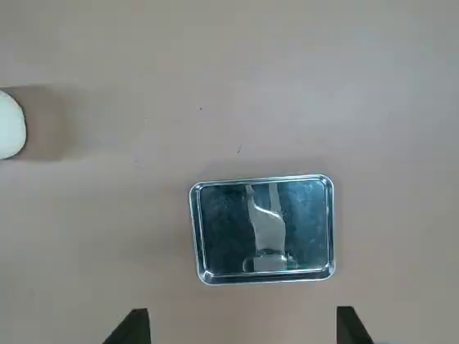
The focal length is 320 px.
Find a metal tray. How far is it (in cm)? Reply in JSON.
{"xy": [263, 229], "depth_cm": 60.6}
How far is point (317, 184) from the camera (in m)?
0.587
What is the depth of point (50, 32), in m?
0.554
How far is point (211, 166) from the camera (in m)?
0.591
